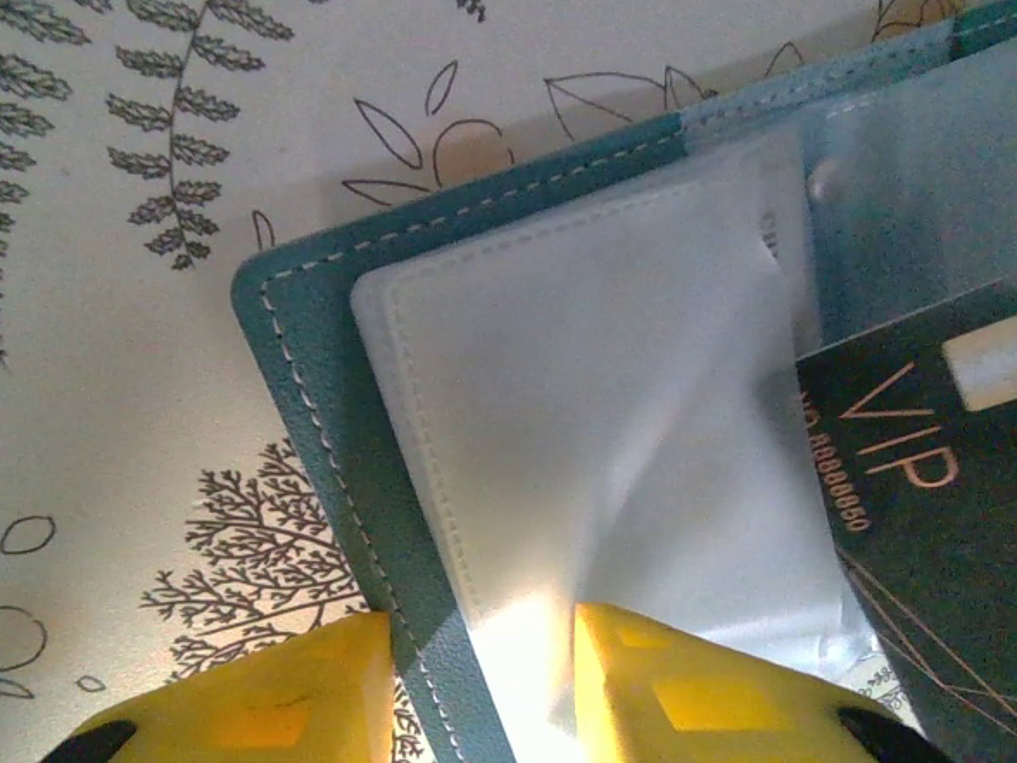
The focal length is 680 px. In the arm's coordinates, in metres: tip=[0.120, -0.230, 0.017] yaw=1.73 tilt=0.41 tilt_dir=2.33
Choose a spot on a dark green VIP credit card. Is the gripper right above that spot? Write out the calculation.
Dark green VIP credit card: at (922, 501)
Going straight down, the gripper lands at: (483, 642)
Error right in the picture ≈ 0.055 m
Error up in the picture ≈ 0.021 m
Picture right, in the arm's axes = (cos(yaw), sin(yaw)) = (cos(1.73), sin(1.73)) = (-0.159, 0.987)
Picture up, in the arm's axes = (-sin(yaw), cos(yaw)) = (-0.987, -0.159)
Move = error right × picture right + error up × picture up = 0.055 × (-0.159, 0.987) + 0.021 × (-0.987, -0.159) = (-0.029, 0.051) m
Goal = tip + move = (0.120, -0.230) + (-0.029, 0.051) = (0.091, -0.179) m
Distance to move = √((-0.029)² + 0.051²) = 0.059 m
Lined up (within 0.02 m)? 0.059 ≥ 0.02, so no
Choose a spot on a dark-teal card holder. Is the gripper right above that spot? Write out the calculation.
Dark-teal card holder: at (318, 432)
Going straight down, the gripper lands at: (483, 642)
Error right in the picture ≈ -0.020 m
Error up in the picture ≈ 0.034 m
Picture right, in the arm's axes = (cos(yaw), sin(yaw)) = (cos(1.73), sin(1.73)) = (-0.159, 0.987)
Picture up, in the arm's axes = (-sin(yaw), cos(yaw)) = (-0.987, -0.159)
Move = error right × picture right + error up × picture up = -0.020 × (-0.159, 0.987) + 0.034 × (-0.987, -0.159) = (-0.030, -0.025) m
Goal = tip + move = (0.120, -0.230) + (-0.030, -0.025) = (0.090, -0.255) m
Distance to move = √((-0.030)² + (-0.025)²) = 0.039 m
Lined up (within 0.02 m)? 0.039 ≥ 0.02, so no
